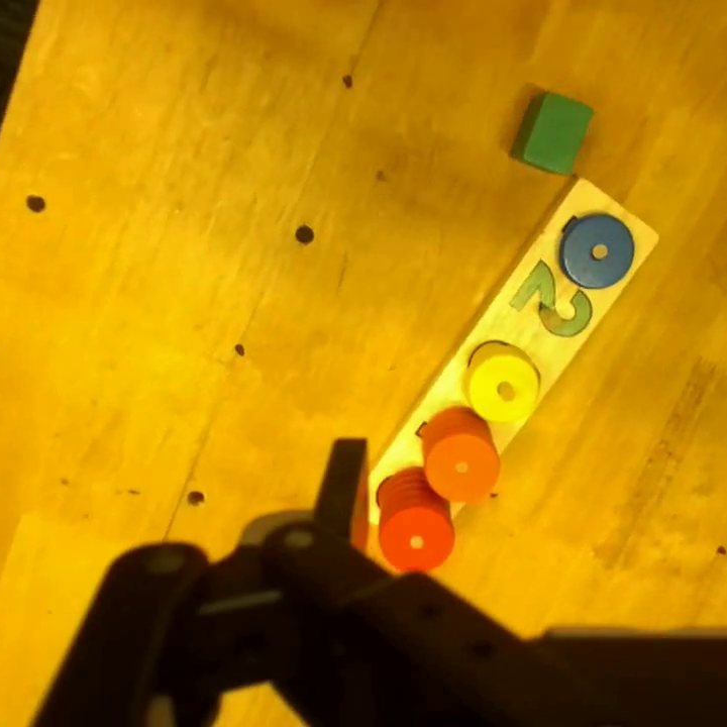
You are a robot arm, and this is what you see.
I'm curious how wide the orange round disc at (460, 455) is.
Roughly 36 millimeters.

